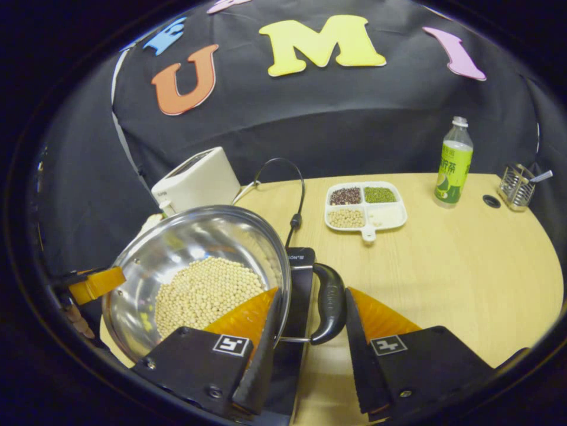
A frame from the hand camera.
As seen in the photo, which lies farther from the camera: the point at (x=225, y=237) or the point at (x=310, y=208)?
The point at (x=310, y=208).
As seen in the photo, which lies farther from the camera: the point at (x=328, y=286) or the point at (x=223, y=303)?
The point at (x=223, y=303).
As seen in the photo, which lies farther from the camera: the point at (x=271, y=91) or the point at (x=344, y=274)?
The point at (x=271, y=91).
